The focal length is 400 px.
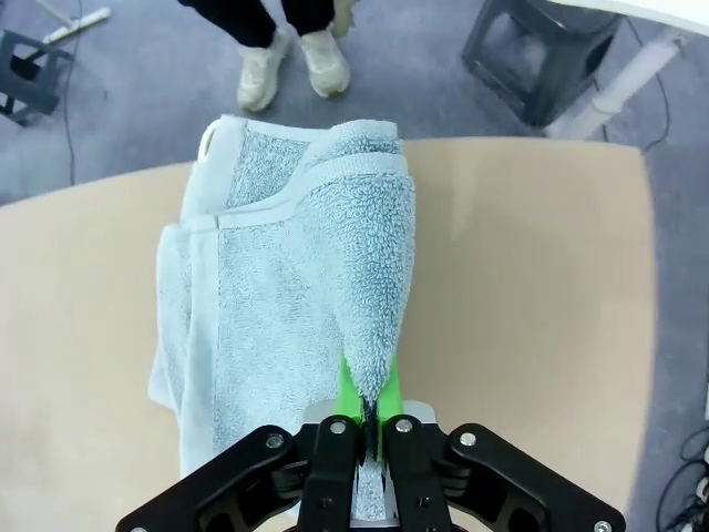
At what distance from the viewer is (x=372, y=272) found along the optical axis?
0.127 meters

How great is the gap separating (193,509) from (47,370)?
11.27 inches

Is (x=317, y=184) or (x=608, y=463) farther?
(x=608, y=463)

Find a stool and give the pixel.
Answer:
(543, 45)

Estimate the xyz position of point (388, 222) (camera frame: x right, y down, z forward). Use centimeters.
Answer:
(1.0, -1.6, 12.7)

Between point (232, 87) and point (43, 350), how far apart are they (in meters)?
1.169

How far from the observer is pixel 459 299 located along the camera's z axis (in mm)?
214

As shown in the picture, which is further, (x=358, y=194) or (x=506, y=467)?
(x=358, y=194)

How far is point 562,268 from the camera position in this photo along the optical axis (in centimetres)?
20.6

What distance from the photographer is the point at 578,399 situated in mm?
202

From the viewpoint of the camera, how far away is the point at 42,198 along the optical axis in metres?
0.263

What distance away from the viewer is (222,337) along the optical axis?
18.9 centimetres

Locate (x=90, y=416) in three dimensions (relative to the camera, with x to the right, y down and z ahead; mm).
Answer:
(-206, 111, 249)

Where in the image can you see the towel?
(289, 278)

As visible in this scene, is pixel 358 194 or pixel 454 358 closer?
pixel 358 194

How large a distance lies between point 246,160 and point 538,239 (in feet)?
0.560

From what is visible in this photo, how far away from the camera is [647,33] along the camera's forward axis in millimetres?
1008

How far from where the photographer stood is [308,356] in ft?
0.565

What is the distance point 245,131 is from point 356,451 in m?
0.191
